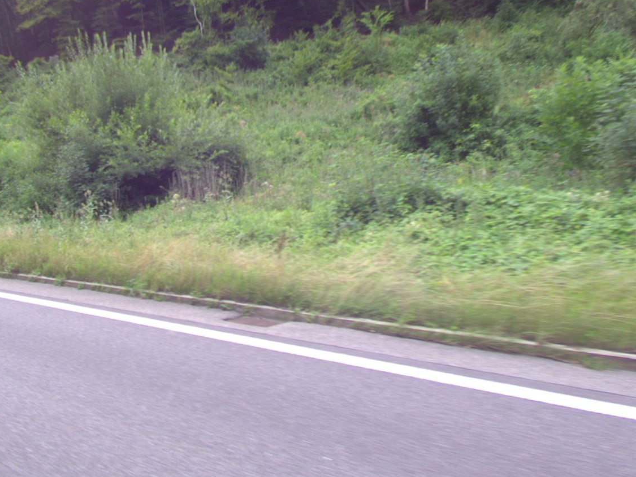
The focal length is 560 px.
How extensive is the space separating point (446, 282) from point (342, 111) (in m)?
27.5

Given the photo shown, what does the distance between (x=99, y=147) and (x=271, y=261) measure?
1335cm

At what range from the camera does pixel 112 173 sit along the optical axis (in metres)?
18.1

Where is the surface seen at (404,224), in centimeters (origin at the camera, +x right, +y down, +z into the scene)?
(165, -28, 1142)

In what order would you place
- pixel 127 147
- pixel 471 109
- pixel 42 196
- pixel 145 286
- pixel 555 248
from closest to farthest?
pixel 555 248
pixel 145 286
pixel 127 147
pixel 42 196
pixel 471 109

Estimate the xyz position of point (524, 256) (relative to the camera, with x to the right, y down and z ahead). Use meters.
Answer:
(2.71, 0.22, 8.06)

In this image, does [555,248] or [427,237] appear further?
[427,237]

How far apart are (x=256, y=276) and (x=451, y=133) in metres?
18.9

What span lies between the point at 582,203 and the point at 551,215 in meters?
1.56

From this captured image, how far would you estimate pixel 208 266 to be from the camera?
9376 millimetres

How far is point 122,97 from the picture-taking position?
21562 millimetres

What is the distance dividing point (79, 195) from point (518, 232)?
46.9 ft

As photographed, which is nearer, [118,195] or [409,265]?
[409,265]

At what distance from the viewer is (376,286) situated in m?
7.55

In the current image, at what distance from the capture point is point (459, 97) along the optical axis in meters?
25.2

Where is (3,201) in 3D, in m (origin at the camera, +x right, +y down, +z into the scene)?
(-13.73, -1.54, 22.90)

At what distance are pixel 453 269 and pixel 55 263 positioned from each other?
807 centimetres

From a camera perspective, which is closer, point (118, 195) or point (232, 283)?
point (232, 283)

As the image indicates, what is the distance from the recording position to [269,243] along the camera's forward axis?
40.2ft

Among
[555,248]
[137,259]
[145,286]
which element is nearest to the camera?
[555,248]

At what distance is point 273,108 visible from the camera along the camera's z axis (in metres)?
40.3

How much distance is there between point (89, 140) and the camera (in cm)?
1991

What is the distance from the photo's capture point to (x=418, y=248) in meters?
9.75
